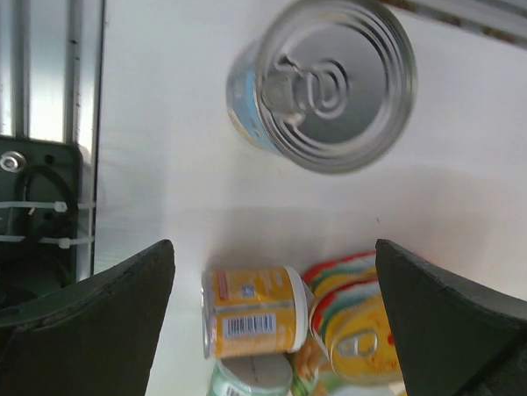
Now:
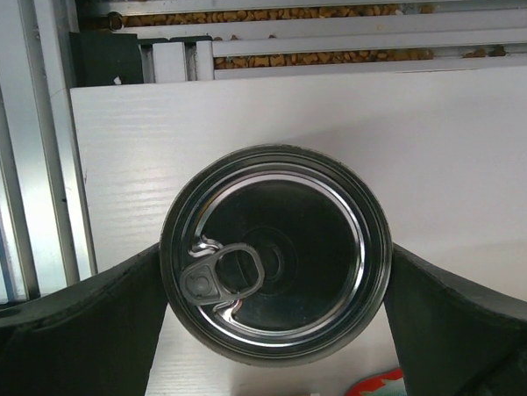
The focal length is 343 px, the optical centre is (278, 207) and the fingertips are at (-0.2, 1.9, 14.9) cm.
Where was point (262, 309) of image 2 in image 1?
[315, 122]
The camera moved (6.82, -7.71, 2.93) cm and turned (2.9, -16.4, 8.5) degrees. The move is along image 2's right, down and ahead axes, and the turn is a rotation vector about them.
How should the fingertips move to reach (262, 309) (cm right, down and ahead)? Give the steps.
In image 1: (315, 122)
Lens distortion: small
Corrected for the turn = (315, 122) rotated by (-2.9, 16.4, -8.5) degrees = (406, 123)
Shift in y = 123 - 309 = -186 px
Pixels from centre = 123 - 207 = -84 px
Depth = (focal length × move down - pixels from centre × move ahead) / shift = (343 × (-7.71) - (-84) × 2.93) / (-186) = (-2644.53 - (-246.12)) / (-186) = -2398.41 / (-186) = 12.9 cm
Right of the camera = (x - centre x) × depth / focal length = (262 - 278) × 12.9 / 343 = -0.6 cm
Down from the camera = (y - centre y) × depth / focal length = (309 - 207) × 12.9 / 343 = 3.8 cm
From the fingertips = (right, down, depth) - fingertips = (-0.6, 3.8, 12.9) - (-0.2, 1.9, 14.9) = (-0.4, 1.9, -2.0) cm
Between the fingers? maybe
